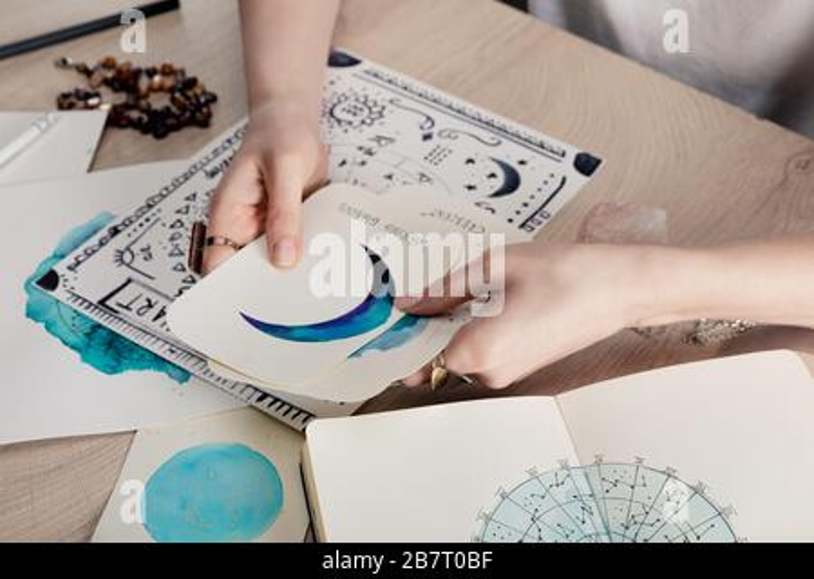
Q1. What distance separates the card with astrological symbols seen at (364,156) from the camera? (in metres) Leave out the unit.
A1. 0.877

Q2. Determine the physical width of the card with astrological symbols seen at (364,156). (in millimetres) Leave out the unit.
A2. 215

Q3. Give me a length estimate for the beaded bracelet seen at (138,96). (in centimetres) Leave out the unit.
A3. 10.5

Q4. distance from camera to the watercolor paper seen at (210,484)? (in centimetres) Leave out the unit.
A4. 71.2

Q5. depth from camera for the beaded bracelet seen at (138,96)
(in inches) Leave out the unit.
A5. 36.0

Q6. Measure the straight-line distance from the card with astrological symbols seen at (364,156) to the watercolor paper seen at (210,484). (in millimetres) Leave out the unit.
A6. 256

